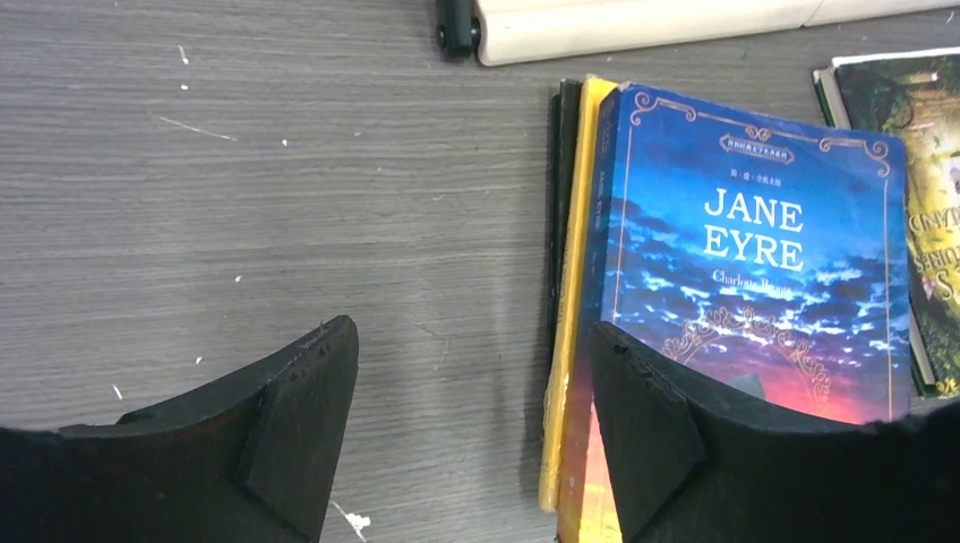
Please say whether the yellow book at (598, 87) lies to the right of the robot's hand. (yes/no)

Yes

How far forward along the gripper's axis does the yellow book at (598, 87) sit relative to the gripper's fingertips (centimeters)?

15.6 cm

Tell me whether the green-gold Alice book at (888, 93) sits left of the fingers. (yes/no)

No

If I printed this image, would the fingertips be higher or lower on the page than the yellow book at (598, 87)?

Lower

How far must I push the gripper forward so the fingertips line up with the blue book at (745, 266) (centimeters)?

6.3 cm

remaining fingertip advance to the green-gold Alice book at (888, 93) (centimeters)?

21.4 cm

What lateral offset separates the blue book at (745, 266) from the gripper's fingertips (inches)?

4.9 in to the right

